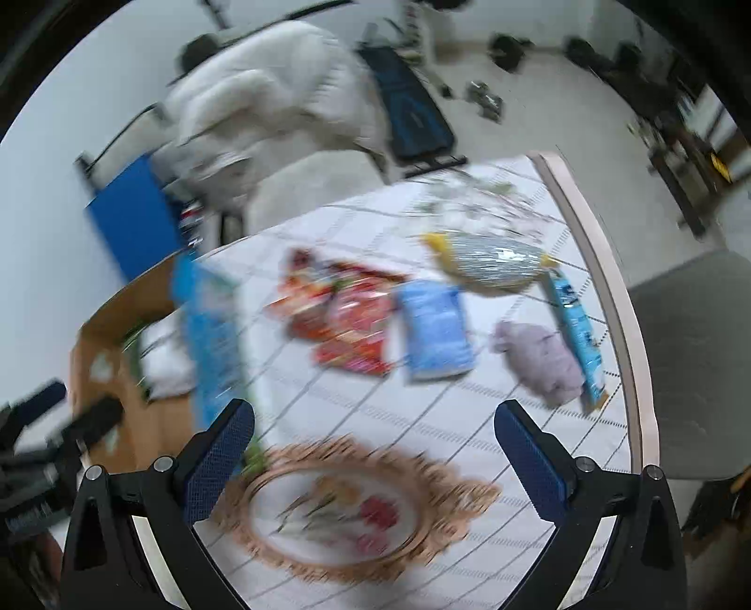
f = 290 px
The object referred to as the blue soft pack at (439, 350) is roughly 0.096 m long.
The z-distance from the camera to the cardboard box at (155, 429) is 0.346 m.
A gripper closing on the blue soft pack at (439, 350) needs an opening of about 0.057 m.
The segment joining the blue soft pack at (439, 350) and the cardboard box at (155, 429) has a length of 0.453 m.
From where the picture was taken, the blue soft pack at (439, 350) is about 0.260 m away.
